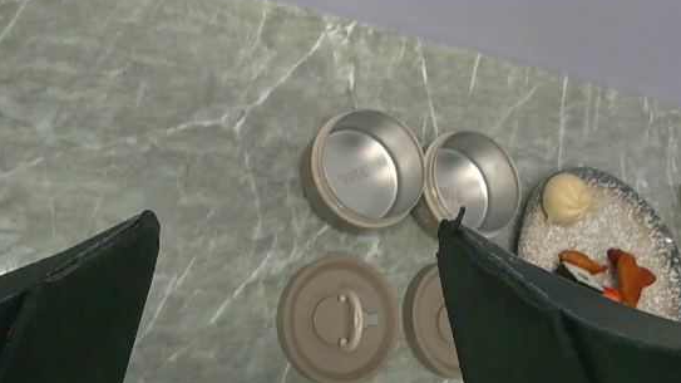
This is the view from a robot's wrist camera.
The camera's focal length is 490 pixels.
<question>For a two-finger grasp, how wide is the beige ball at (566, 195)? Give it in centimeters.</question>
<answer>5.4 centimeters</answer>
